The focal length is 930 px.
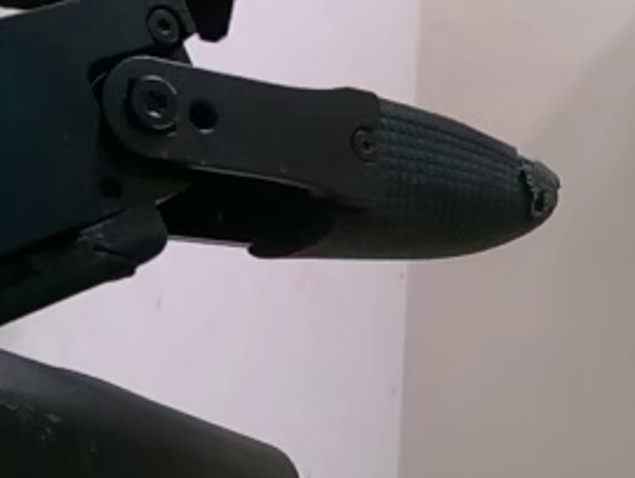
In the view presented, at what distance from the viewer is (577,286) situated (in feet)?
2.482

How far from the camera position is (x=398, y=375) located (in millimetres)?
700

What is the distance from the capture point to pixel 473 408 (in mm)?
729

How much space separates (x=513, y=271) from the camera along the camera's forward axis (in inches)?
30.08

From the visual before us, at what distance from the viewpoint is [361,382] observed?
2.010 ft

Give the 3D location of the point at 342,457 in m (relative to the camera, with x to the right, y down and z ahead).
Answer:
(0.014, 0.135, 0.576)

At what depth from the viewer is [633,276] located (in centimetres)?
75.6

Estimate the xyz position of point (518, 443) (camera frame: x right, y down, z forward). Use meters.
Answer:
(0.150, 0.154, 0.718)

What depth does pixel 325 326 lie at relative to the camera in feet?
1.809

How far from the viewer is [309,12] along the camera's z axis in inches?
21.11

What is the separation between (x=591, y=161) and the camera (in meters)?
0.795

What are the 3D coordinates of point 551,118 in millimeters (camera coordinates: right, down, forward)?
(198, -103, 812)

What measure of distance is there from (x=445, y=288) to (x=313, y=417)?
26.1 centimetres
